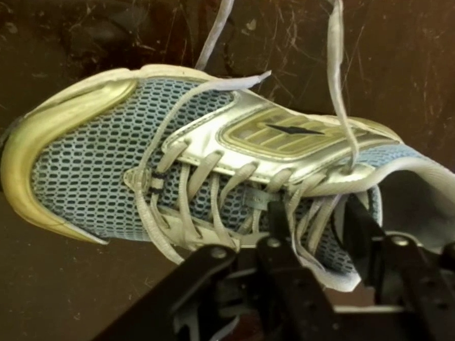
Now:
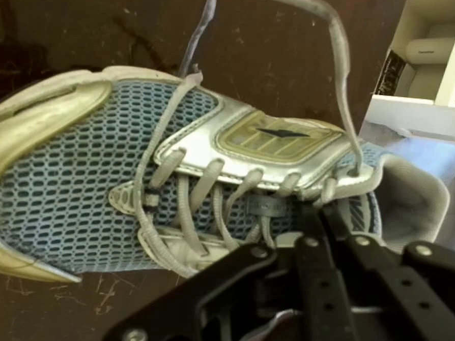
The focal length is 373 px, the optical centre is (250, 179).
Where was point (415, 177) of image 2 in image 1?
moved
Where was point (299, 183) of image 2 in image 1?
moved
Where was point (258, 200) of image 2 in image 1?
moved
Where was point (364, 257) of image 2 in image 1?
on the gripper
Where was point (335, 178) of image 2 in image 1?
moved
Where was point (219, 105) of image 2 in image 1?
moved
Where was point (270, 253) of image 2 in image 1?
on the gripper
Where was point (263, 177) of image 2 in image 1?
moved
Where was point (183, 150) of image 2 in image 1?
moved
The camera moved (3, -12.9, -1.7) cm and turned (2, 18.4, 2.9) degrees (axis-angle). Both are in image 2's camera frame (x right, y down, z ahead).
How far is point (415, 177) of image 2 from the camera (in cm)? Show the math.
Match in image 1: it moved, so can't triangulate
Depth by eye ≈ 18.0 cm
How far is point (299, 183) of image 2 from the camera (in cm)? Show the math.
Match in image 1: it moved, so can't triangulate
Depth by eye ≈ 16.7 cm
